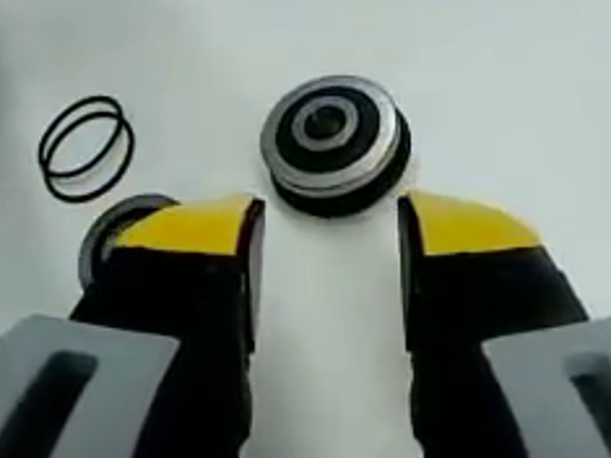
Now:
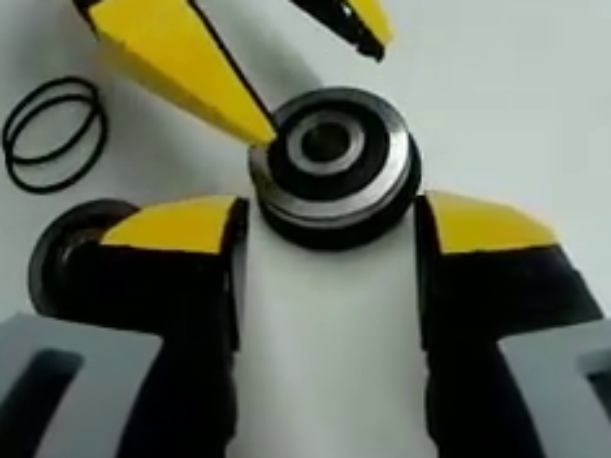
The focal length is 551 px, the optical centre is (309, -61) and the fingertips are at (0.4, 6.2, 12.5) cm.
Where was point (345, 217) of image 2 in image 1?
[345, 185]
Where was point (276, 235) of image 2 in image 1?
[286, 205]
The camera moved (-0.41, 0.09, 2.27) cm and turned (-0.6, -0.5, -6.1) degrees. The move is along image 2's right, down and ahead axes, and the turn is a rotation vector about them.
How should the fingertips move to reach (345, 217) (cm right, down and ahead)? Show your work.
Same point in image 1: (345, 185)
Lens distortion: too large to triangulate
Depth ~ 11.7 cm
Right of the camera ~ 0.8 cm
Down from the camera ~ 6.5 cm
Offset = (right, down, depth) - fingertips = (0.8, 6.5, 11.7) - (0.4, 6.2, 12.5) = (0.4, 0.3, -0.8) cm
Between the fingers? yes
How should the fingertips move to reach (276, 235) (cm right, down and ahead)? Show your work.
Same point in image 1: (286, 205)
Lens distortion: too large to triangulate
Depth ~ 13.1 cm
Right of the camera ~ -0.9 cm
Down from the camera ~ 7.8 cm
Offset = (right, down, depth) - fingertips = (-0.9, 7.8, 13.1) - (0.4, 6.2, 12.5) = (-1.3, 1.6, 0.6) cm
Between the fingers? maybe
